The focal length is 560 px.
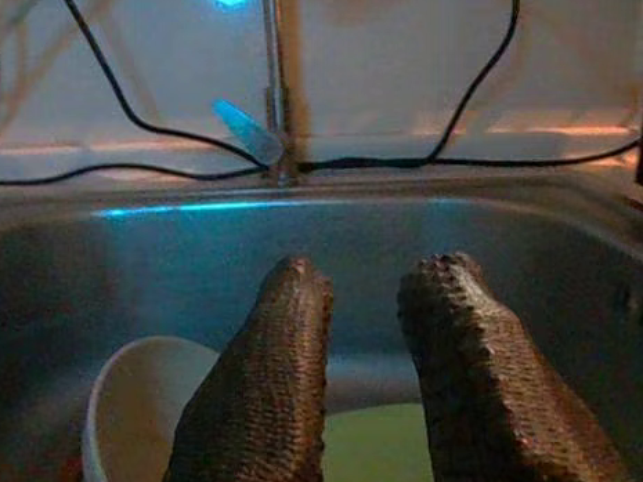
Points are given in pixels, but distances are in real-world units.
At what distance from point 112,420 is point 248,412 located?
287 mm

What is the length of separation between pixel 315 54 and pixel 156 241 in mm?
229

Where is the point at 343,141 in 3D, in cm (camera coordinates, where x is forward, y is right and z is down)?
(56.3, 2.3, -10.1)

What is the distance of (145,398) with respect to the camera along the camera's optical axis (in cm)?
35.4

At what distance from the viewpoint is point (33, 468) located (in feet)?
1.371

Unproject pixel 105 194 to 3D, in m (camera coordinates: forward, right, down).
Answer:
(0.505, -0.195, -0.043)

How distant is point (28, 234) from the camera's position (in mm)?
451

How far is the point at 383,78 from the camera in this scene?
1.780 feet

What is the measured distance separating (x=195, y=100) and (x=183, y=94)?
0.013 m

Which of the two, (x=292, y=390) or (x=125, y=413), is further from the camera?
(x=125, y=413)

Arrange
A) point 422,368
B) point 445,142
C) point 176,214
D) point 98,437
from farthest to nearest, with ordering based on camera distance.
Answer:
point 445,142
point 176,214
point 98,437
point 422,368

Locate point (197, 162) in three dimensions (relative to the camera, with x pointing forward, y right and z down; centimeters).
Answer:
(55.1, -12.3, -7.8)

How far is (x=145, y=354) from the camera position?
366 millimetres

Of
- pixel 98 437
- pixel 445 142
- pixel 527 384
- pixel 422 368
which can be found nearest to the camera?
pixel 527 384

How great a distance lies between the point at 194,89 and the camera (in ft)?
1.739

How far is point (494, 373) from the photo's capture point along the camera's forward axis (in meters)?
0.066

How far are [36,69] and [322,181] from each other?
0.952ft

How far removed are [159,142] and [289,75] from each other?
146 mm

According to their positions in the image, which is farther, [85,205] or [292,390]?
[85,205]

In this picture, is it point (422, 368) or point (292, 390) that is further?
point (422, 368)

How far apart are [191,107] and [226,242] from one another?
145 mm

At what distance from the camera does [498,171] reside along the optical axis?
20.93 inches

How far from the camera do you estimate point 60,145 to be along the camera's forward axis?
1.844 feet
